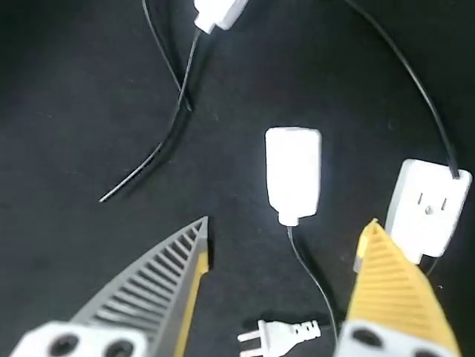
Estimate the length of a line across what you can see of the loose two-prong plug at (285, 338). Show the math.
Actual span ≈ 5.1 cm
Opposite edges: (237, 338), (315, 338)
Apparent span = 315 - 237 = 78 px
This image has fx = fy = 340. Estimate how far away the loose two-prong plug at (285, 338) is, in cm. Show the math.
Distance from the camera = focal length * actual span / apparent span = 340 * 5.1 / 78 = 22.2 cm
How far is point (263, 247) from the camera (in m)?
0.216
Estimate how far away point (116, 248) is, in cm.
23.8
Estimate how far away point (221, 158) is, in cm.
21.5
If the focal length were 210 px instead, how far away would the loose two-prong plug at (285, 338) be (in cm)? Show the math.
Distance from the camera = focal length * actual span / apparent span = 210 * 5.1 / 78 = 13.7 cm
